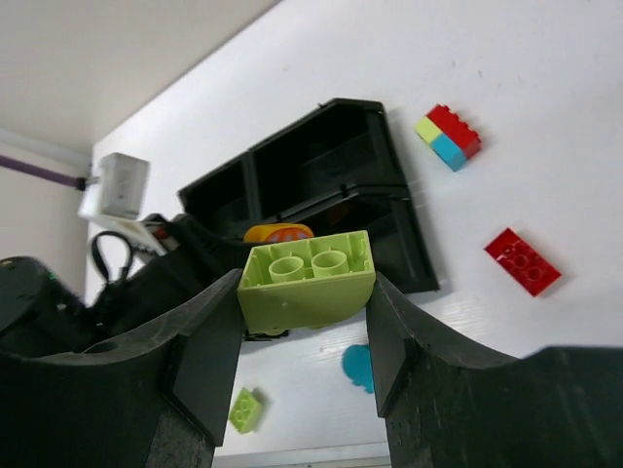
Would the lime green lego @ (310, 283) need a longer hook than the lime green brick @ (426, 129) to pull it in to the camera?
no
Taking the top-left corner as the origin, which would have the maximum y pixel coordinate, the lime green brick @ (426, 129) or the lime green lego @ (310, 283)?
the lime green lego
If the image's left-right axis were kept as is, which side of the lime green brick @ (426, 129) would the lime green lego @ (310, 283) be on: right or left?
left
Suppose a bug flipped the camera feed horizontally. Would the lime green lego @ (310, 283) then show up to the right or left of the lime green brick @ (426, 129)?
right
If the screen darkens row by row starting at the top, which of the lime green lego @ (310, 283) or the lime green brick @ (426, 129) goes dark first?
the lime green brick
